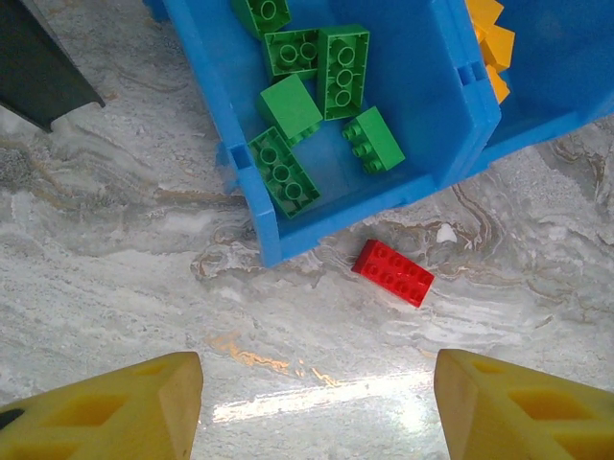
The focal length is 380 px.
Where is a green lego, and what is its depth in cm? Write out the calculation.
Location: (367, 131)
Edges: (357, 118), (390, 168)
Span in the image = √((390 − 357)² + (168 − 118)²) = 60 px
Real span ≈ 4.6 cm
Depth = focal length × real span ÷ span in the image = 380 × 4.6 ÷ 60 = 29.1 cm
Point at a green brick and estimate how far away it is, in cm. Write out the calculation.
Location: (343, 43)
Edges: (341, 117), (344, 25)
Span in the image = √((344 − 341)² + (117 − 25)²) = 92 px
Real span ≈ 6.6 cm
Depth = focal length × real span ÷ span in the image = 380 × 6.6 ÷ 92 = 27.3 cm
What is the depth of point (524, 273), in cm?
37.4
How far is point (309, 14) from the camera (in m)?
0.308
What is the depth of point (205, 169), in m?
0.291
